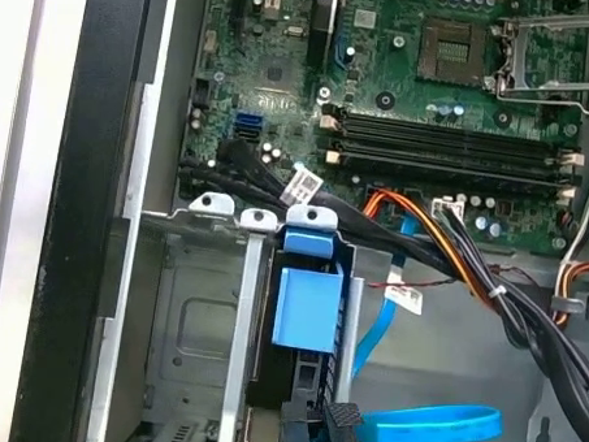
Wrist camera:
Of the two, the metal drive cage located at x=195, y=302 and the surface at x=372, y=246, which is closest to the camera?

The surface at x=372, y=246.

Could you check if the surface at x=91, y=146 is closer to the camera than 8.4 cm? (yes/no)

No.

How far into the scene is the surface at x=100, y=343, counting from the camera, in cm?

16.1 cm.

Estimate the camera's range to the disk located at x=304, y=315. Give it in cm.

17.4 cm.

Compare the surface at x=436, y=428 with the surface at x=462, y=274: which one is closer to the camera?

The surface at x=436, y=428.

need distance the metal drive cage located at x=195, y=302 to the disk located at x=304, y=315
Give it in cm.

16.6 cm.

